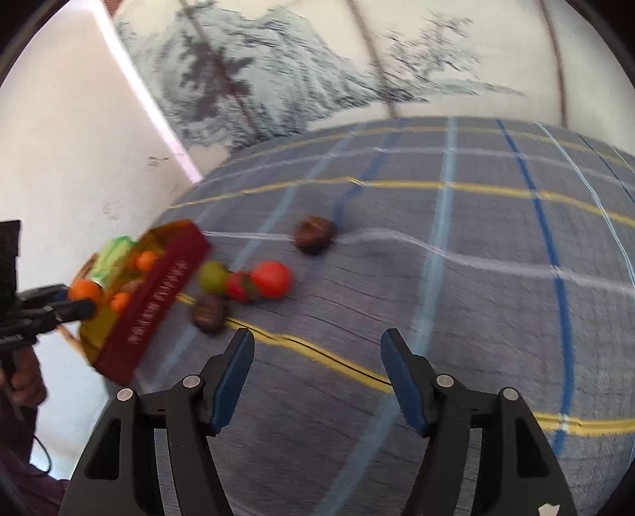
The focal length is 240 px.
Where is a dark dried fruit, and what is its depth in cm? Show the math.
Location: (314, 235)
Edges: (303, 252), (324, 218)
Size in the image = √((324 − 303)² + (252 − 218)²) = 40 px
Physical size ≈ 3.7 cm
Distance = focal length × physical size ÷ size in the image = 240 × 3.7 ÷ 40 = 22.2 cm
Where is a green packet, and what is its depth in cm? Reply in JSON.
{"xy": [111, 257], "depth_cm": 41.3}
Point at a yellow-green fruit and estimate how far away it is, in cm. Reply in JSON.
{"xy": [212, 274], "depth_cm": 21.5}
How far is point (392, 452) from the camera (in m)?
0.098
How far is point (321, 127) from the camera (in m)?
0.689
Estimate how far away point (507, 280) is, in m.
0.134
